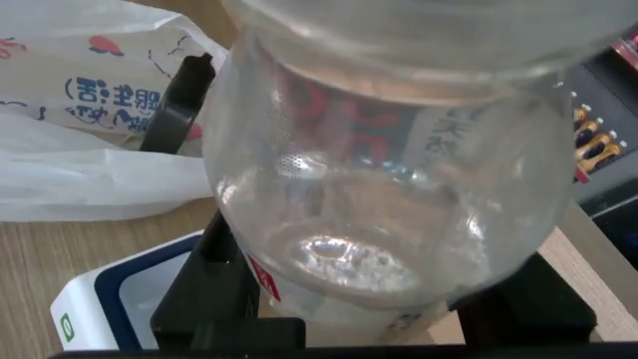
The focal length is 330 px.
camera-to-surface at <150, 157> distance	281 millimetres
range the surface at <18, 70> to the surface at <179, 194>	168 millimetres
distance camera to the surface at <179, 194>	313 millimetres
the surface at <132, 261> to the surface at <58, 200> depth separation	42 millimetres
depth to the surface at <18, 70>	276 millimetres
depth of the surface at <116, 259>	316 millimetres
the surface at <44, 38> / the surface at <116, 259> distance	208 millimetres
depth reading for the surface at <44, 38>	280 millimetres
